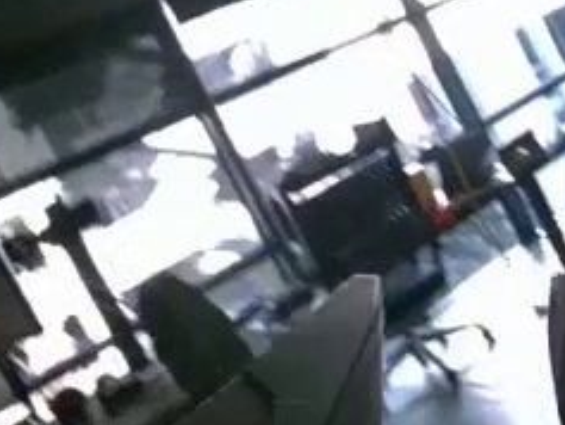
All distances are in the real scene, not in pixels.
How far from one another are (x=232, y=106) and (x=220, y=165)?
330mm

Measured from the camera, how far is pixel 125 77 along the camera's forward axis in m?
4.101

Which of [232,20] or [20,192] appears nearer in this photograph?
[20,192]

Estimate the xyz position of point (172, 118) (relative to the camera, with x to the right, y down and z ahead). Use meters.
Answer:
(-0.553, -0.497, 4.157)

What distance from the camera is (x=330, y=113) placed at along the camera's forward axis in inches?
173.80

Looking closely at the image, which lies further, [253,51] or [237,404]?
[253,51]

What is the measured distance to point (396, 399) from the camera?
3.746 meters

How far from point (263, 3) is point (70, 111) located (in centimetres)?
119.3

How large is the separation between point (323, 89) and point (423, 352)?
5.155 ft

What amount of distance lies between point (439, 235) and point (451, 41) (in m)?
2.129

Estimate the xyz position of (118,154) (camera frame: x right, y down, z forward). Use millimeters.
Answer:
(-808, -300, 4061)

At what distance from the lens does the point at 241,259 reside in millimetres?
4204

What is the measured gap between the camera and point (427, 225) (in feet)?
9.481

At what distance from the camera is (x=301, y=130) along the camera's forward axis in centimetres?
434.8

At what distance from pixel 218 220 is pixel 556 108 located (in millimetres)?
2316

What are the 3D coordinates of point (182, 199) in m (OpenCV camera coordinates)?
(-0.500, -0.073, 4.153)

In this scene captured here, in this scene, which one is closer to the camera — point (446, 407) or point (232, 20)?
point (446, 407)

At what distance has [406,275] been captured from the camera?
3.864 metres

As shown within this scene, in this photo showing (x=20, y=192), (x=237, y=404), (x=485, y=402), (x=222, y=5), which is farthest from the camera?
(x=222, y=5)

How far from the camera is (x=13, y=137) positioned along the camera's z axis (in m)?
3.916

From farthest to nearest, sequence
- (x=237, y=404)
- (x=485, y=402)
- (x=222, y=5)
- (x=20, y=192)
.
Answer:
(x=222, y=5), (x=20, y=192), (x=485, y=402), (x=237, y=404)

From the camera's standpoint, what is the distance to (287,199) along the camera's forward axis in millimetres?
2650

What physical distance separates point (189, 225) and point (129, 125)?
1.952 ft
